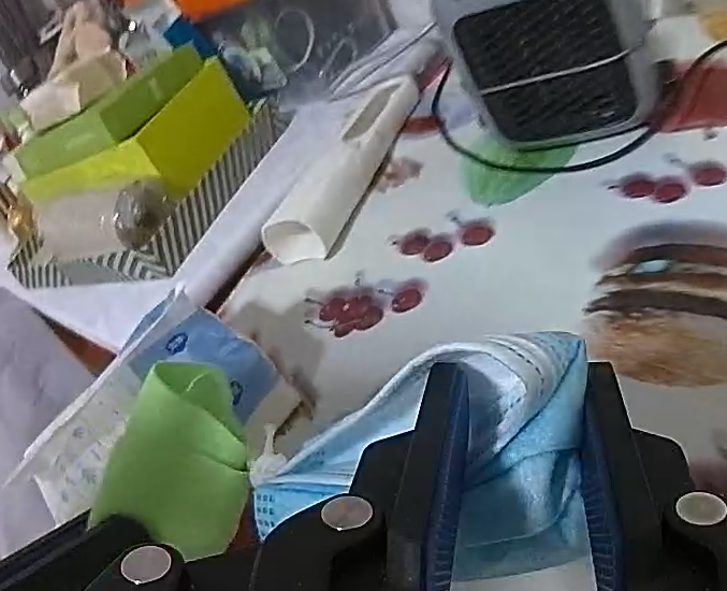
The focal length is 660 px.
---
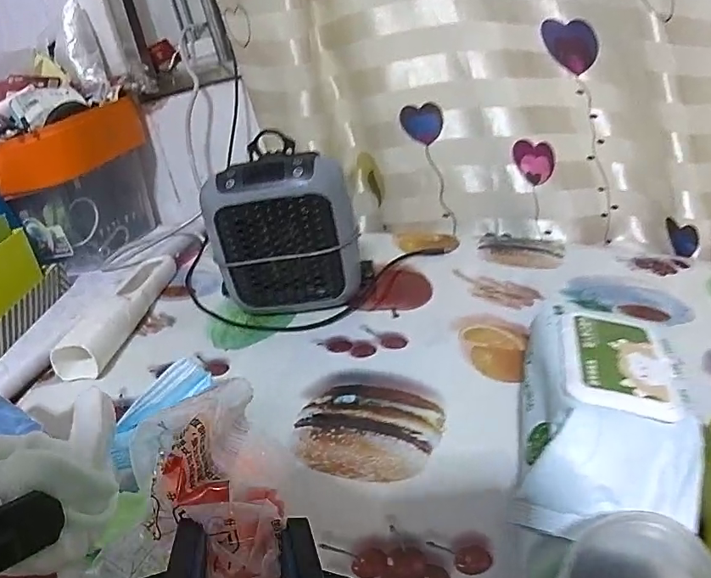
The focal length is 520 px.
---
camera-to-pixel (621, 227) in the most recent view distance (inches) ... 22.0
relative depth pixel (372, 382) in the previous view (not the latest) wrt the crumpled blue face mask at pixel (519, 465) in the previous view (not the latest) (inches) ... 9.4
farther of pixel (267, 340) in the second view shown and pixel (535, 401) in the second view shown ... pixel (267, 340) in the second view shown
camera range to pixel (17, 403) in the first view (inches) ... 42.3
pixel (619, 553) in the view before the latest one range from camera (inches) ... 2.8
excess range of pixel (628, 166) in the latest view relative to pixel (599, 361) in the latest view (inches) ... 11.0
